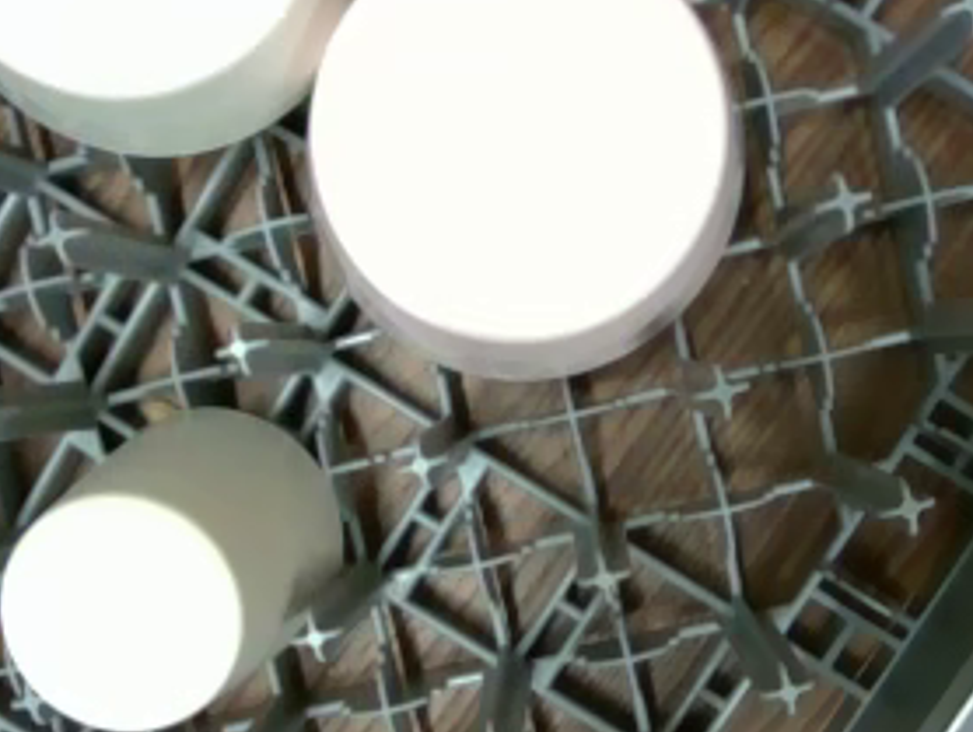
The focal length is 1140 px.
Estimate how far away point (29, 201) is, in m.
0.353
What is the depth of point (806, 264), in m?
0.348
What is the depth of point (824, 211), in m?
0.290
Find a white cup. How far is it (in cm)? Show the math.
Position in the image: (176, 555)
Edges: (84, 477), (256, 666)
Apparent size = sqrt((256 - 84)^2 + (666 - 477)^2) = 256 px
Physical size ≈ 5.9 cm
Distance from the camera = focal length * physical size / apparent size = 1140 * 5.9 / 256 = 26.3 cm
